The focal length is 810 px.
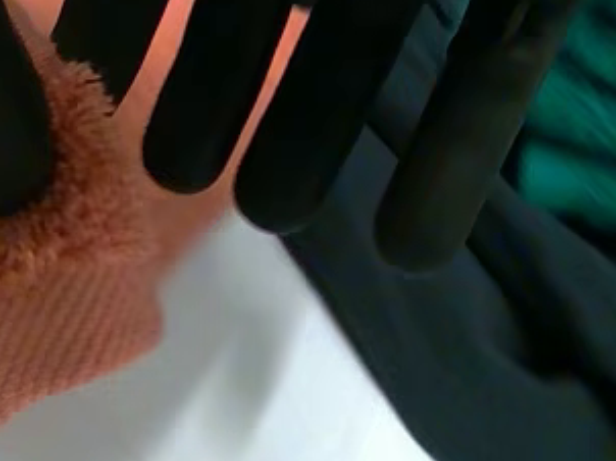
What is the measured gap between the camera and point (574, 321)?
207mm

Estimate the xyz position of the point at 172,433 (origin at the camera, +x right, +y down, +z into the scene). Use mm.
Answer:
(-26, 40, 154)

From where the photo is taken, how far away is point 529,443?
20.9cm

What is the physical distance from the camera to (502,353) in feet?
0.693

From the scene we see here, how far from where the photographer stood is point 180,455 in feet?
0.500

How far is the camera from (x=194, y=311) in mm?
179

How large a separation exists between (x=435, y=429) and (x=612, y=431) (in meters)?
0.043

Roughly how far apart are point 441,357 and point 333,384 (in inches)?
1.13

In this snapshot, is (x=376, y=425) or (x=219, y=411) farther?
(x=376, y=425)

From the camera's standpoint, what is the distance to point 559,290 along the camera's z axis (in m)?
0.208

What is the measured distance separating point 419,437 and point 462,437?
0.010 m

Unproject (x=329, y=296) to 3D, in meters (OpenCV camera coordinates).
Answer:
(0.005, 0.018, 0.218)

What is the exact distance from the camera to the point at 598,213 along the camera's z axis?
21.1 cm

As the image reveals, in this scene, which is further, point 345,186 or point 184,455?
point 345,186

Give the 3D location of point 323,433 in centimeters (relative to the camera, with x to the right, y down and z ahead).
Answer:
(0.3, 4.7, 18.9)

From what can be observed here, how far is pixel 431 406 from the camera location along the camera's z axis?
8.25 inches

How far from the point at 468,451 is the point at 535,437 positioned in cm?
1.6

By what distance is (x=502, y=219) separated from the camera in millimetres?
214

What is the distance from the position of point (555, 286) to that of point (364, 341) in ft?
0.158
